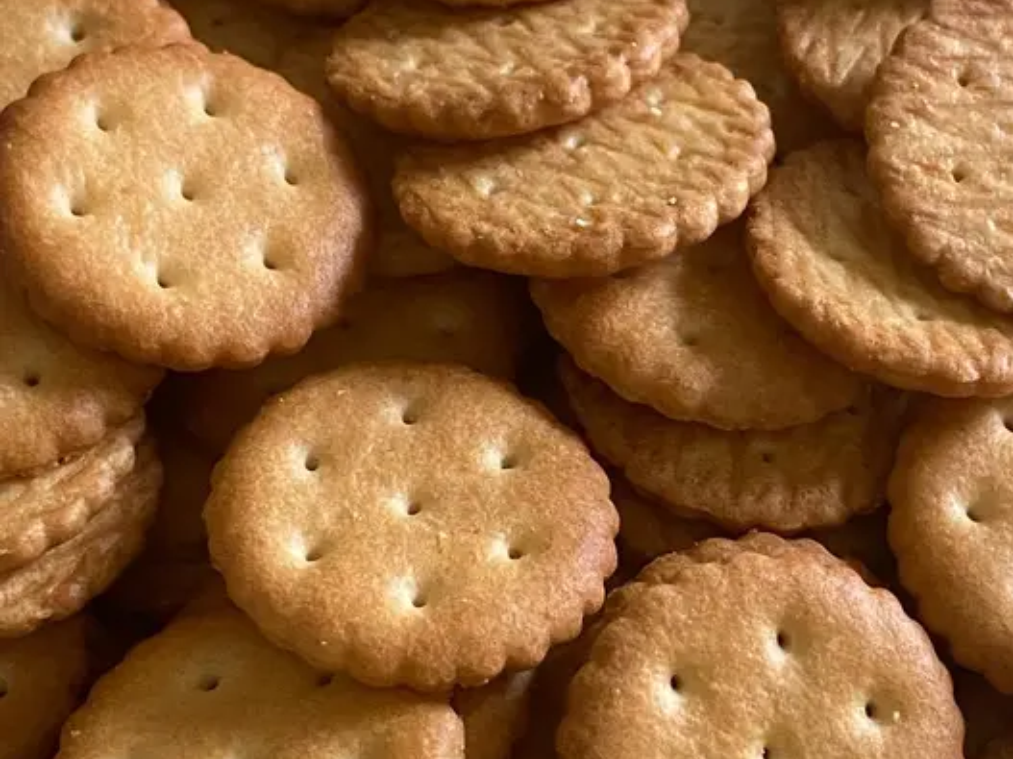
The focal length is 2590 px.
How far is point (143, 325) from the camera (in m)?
0.292
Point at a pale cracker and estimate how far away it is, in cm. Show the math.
Position in the image: (596, 179)
Opposite edges: (416, 229), (769, 133)
Span in the image = √((769 − 416)² + (229 − 133)²) = 366 px
Real span ≈ 4.3 cm
Distance = focal length × real span / span in the image = 2590 × 4.3 / 366 = 30.4 cm
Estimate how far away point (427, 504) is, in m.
0.297
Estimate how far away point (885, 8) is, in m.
0.326
